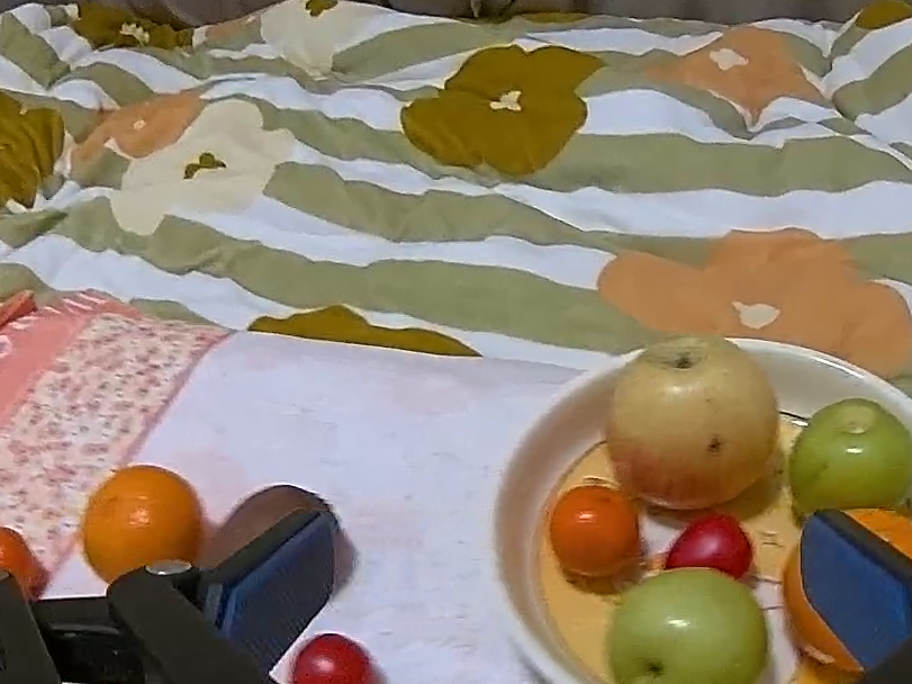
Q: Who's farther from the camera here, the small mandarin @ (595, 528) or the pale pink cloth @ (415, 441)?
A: the pale pink cloth
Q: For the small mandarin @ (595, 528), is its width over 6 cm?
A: no
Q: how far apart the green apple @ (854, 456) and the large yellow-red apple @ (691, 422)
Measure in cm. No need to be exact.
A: about 7 cm
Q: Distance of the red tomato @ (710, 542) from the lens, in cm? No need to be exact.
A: about 31 cm
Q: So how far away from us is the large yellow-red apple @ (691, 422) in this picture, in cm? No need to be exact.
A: about 32 cm
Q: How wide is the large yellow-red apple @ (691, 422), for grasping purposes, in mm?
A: about 71 mm
